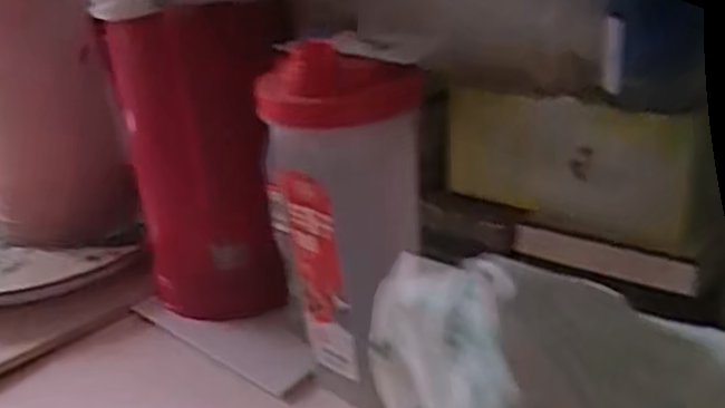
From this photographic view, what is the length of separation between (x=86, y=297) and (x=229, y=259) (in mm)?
161

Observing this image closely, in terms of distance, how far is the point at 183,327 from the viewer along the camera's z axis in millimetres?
704

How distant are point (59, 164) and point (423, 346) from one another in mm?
1003

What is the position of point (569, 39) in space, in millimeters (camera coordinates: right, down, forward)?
(135, -108, 491)

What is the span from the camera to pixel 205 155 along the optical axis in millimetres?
1095

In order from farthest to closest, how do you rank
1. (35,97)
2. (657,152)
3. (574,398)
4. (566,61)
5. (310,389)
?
1. (35,97)
2. (310,389)
3. (566,61)
4. (657,152)
5. (574,398)

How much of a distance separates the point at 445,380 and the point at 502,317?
3.6cm

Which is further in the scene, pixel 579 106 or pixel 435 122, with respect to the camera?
pixel 435 122

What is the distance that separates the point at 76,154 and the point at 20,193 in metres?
0.17

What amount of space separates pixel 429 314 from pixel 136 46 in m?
0.65

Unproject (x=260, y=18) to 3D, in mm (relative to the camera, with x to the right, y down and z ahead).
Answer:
(-92, -167, 675)

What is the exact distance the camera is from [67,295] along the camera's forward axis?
2.505 feet

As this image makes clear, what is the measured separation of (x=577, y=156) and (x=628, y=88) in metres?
0.05

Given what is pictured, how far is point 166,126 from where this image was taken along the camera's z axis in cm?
105.9

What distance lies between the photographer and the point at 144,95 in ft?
3.17

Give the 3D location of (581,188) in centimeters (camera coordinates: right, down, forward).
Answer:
(14.1, -1.0, 48.2)

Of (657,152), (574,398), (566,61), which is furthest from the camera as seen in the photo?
(566,61)

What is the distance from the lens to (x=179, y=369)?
0.68 metres

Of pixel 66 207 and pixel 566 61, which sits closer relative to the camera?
pixel 566 61

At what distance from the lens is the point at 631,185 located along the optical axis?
0.46 m

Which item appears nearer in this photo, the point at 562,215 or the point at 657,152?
the point at 657,152

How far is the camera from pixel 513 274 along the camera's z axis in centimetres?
25.1

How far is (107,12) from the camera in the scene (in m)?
0.65
